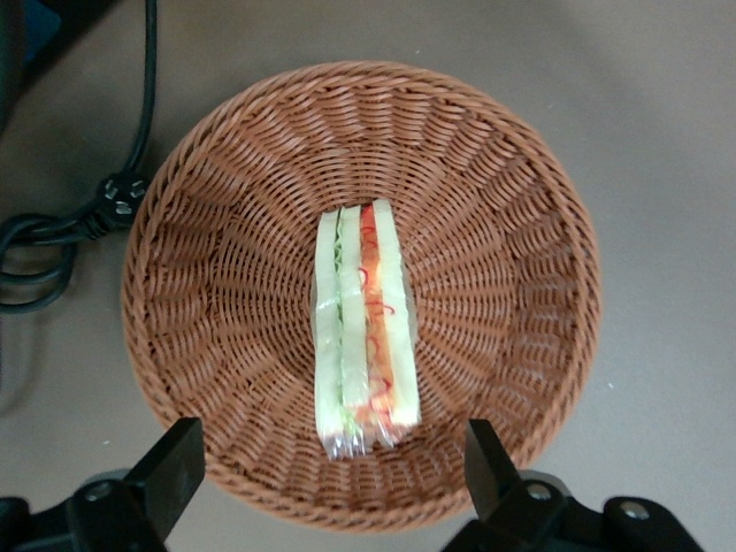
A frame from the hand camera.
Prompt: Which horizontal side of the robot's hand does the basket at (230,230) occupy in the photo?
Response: left

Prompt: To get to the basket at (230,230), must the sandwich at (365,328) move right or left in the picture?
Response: left

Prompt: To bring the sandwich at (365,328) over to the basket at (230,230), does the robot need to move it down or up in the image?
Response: up

